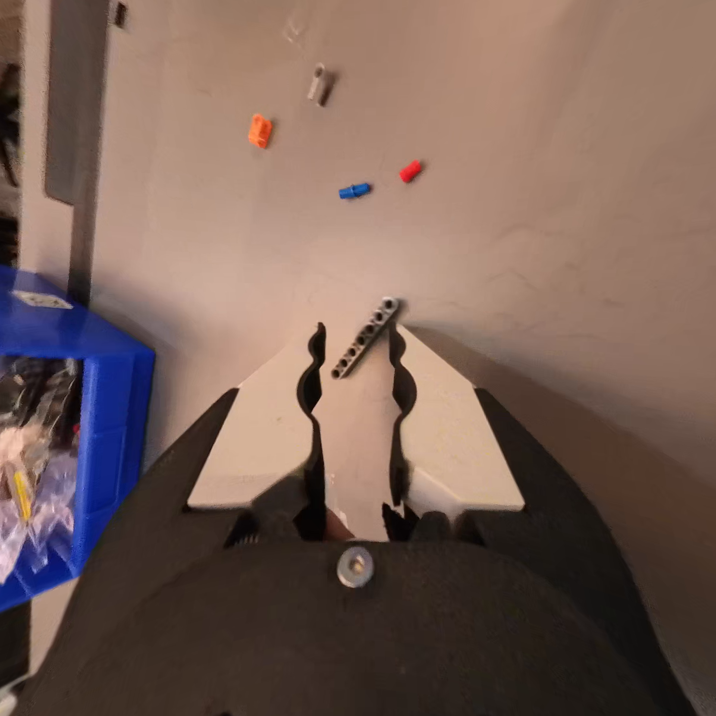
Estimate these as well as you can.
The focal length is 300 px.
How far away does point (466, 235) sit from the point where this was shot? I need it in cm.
13.7
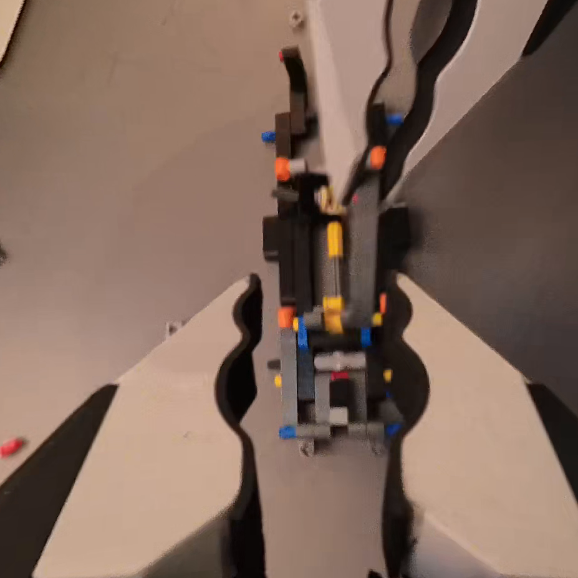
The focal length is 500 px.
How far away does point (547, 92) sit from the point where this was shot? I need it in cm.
25.8
